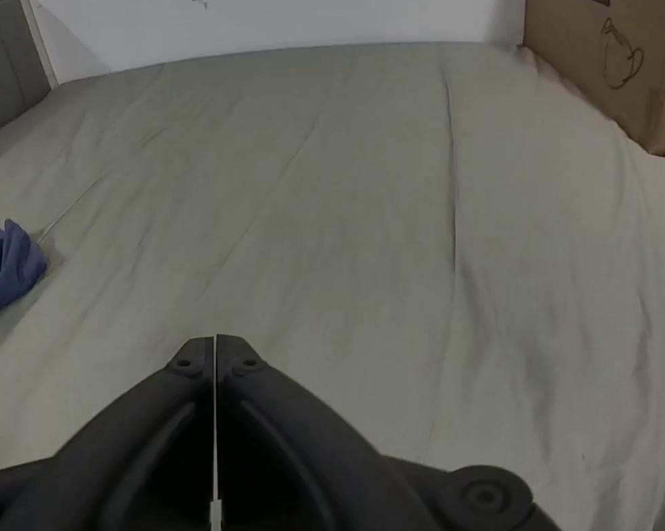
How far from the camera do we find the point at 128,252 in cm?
38.9

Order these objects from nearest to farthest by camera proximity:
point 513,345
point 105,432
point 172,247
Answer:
1. point 105,432
2. point 513,345
3. point 172,247

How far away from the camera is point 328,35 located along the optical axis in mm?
933

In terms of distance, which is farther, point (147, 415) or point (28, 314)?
point (28, 314)

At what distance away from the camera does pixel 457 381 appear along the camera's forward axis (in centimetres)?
29.6

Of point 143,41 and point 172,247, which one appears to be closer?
point 172,247

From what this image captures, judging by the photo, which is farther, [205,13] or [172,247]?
[205,13]

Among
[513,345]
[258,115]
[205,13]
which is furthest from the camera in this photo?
[205,13]

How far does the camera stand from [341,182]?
0.475m

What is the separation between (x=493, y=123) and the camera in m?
0.581

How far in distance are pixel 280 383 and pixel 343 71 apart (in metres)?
0.805

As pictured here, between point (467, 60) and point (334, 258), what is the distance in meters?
0.702

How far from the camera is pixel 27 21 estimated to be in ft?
2.457

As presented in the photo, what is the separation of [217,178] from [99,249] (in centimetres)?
18.4

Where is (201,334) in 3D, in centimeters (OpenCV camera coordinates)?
(-11.0, 6.3, 32.3)

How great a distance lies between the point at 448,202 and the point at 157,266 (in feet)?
1.093

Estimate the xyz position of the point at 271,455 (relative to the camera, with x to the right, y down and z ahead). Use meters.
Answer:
(-0.010, 0.040, 0.075)

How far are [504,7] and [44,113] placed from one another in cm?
130.6

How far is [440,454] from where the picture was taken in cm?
25.7

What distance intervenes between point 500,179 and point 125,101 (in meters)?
0.779

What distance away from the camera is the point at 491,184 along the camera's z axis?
1.534 ft

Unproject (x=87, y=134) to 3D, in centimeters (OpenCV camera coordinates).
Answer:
(-47.2, -24.7, 61.3)

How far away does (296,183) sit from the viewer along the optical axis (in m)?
0.477
